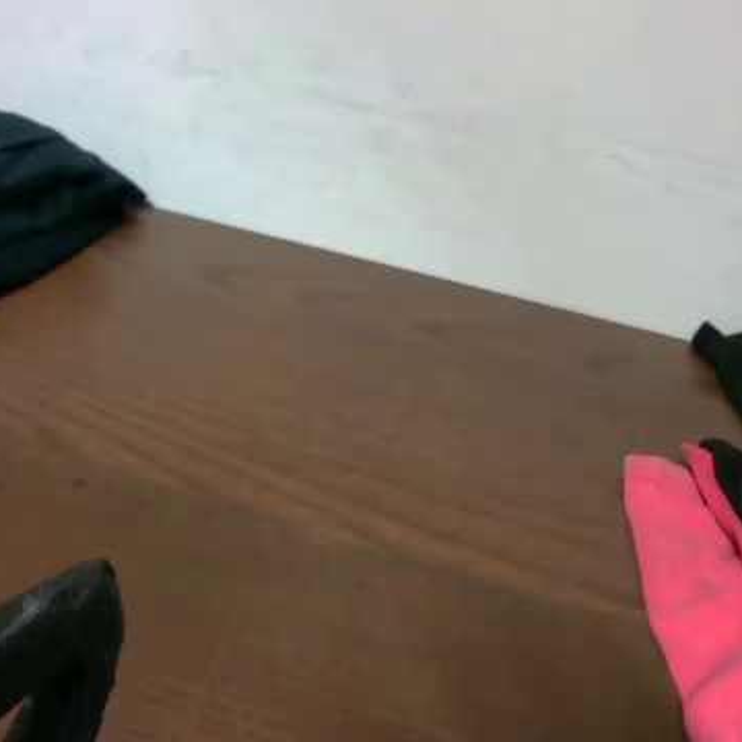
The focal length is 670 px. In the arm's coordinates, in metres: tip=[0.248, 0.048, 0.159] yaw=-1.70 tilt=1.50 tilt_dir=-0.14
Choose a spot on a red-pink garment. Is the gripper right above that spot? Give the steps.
Red-pink garment: pixel (720, 648)
Spot straight below the gripper: below the image
Error right in the image ~ 0.145 m
Error up in the image ~ 0.138 m
Image right, in the arm's axes = (cos(yaw), sin(yaw)) = (cos(-1.70), sin(-1.70)) = (-0.129, -0.992)
Image up, in the arm's axes = (-sin(yaw), cos(yaw)) = (0.992, -0.129)
Move = error right * image right + error up * image up = 0.145 * (-0.129, -0.992) + 0.138 * (0.992, -0.129) = (0.118, -0.162) m
Target = tip + move = (0.248, 0.048) + (0.118, -0.162) = (0.366, -0.114) m
Distance to move = sqrt(0.118**2 + (-0.162)**2) = 0.200 m
Lined up (within 0.02 m)? 0.200 >= 0.02, so no
